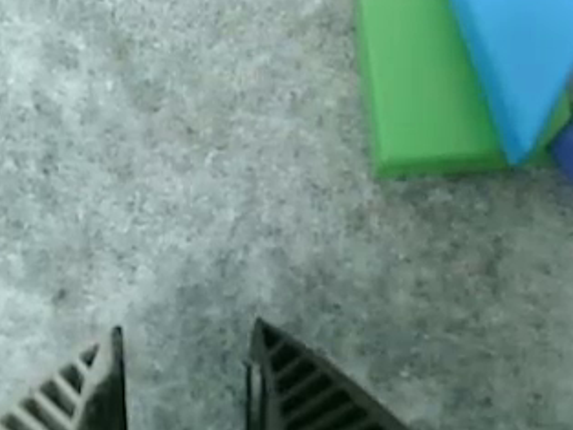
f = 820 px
Prompt: What's the distance from my viewpoint to the spot at <83, 22>?
Response: About 0.16 m

Prompt: What is the true 3D distance from the spot at <313, 231> to the spot at <83, 22>?
Response: About 0.06 m

Prompt: Tell me the distance between the spot at <456, 370> and the spot at <86, 310>.
Response: About 0.07 m

Prompt: Along the viewing direction, how far away is the spot at <469, 377>?
Response: About 0.14 m

Prompt: Give the depth of the spot at <193, 189> relative to the camera.
Response: About 0.15 m

Prompt: Tell me how far into the scene the spot at <313, 231> sits, measured from the camera.
Response: About 0.15 m

Prompt: Calculate the distance from the spot at <548, 229> to the spot at <193, 189>.
Response: About 0.06 m

